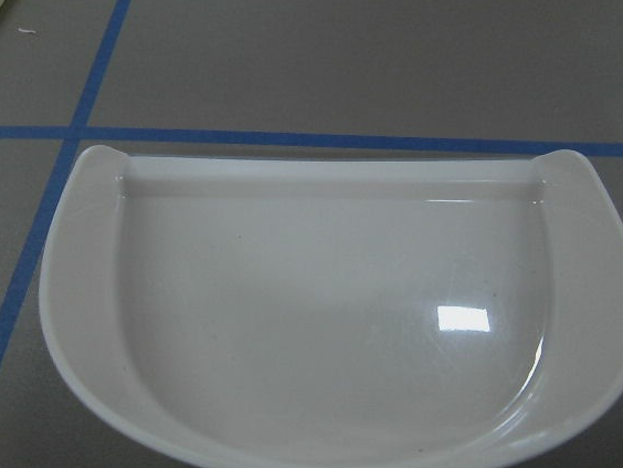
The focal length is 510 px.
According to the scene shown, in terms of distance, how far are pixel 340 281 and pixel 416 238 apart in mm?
46

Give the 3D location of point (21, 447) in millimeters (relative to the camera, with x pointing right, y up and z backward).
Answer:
(-125, -92, -219)

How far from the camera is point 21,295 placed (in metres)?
0.256

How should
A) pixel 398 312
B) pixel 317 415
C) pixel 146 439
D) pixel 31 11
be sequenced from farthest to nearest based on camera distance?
pixel 31 11
pixel 398 312
pixel 317 415
pixel 146 439

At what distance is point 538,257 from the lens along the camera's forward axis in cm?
25.5

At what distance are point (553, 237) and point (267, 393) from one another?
0.162m

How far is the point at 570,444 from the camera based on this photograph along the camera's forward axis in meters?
0.214

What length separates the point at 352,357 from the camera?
22.9cm

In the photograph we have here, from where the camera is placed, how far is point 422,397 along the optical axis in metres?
0.221

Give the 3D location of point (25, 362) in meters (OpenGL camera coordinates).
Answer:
(-0.133, -0.060, -0.238)

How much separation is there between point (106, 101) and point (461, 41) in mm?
234

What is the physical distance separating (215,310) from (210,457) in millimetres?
73

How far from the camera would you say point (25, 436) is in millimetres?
221

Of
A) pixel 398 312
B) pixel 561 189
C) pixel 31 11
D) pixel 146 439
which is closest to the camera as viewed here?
pixel 146 439

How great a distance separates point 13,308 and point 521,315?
245mm

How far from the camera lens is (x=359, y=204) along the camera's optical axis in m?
0.270

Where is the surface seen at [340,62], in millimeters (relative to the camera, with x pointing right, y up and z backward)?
(19, 112, -339)

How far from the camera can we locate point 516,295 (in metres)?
0.244

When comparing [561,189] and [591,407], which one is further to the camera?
[561,189]

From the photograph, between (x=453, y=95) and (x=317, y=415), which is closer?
(x=317, y=415)

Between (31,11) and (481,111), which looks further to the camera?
(31,11)

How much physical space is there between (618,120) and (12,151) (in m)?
0.362

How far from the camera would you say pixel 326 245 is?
258 millimetres
